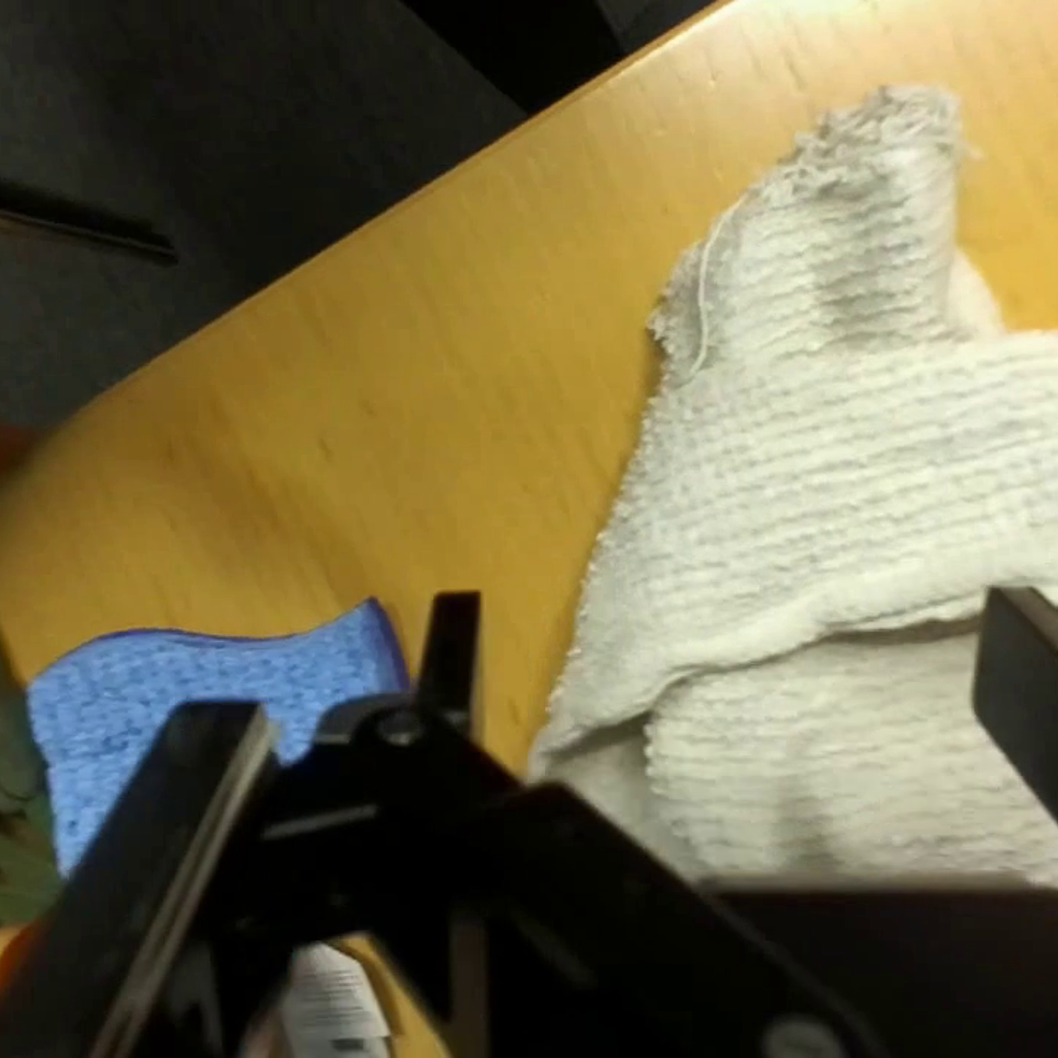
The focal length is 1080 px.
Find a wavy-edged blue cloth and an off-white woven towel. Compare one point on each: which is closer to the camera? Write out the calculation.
Wavy-edged blue cloth: pixel (116, 685), depth ≈ 31.3 cm
Off-white woven towel: pixel (900, 457), depth ≈ 23.5 cm
Compare the depths: 23.5 < 31.3
Closer to the camera: off-white woven towel
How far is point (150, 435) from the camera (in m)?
0.324
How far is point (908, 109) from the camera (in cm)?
25.1
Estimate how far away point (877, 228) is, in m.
0.239
